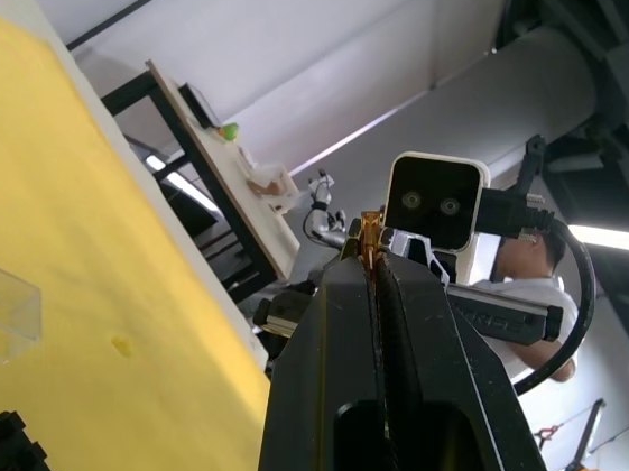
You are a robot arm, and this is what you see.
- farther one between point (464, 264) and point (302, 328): Point (464, 264)
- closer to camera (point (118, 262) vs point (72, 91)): Point (118, 262)
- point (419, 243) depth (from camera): 17.6 cm
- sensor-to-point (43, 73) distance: 52.9 cm
